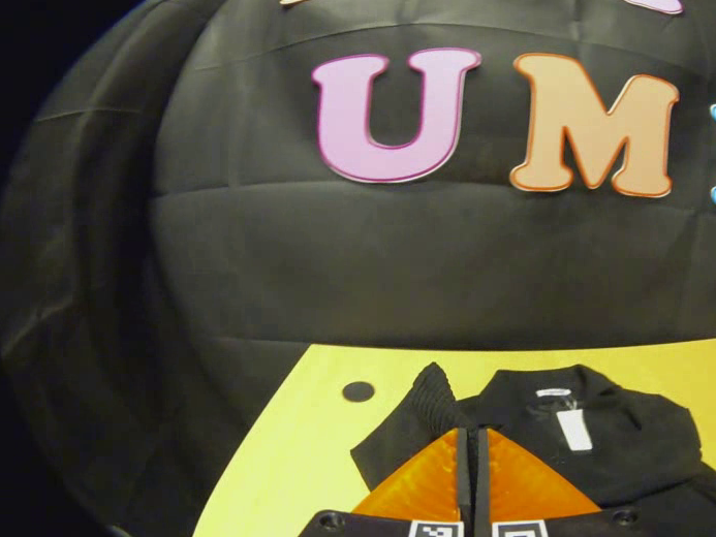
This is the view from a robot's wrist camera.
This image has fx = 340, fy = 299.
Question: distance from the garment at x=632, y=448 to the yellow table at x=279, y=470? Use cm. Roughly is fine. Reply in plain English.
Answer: The garment at x=632, y=448 and the yellow table at x=279, y=470 sit about 42 centimeters from each other.

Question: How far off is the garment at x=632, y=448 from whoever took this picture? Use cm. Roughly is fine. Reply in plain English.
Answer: The garment at x=632, y=448 appears at a camera distance of 21 centimeters.

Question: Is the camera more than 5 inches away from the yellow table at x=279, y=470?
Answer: Yes

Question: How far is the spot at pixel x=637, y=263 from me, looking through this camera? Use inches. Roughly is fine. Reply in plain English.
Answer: The spot at pixel x=637, y=263 lies at roughly 17 inches from the camera.

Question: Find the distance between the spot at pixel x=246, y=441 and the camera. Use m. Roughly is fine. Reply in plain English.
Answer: The estimated depth of the spot at pixel x=246, y=441 from the camera is 0.37 meters.

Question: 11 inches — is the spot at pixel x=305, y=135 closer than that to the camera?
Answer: No

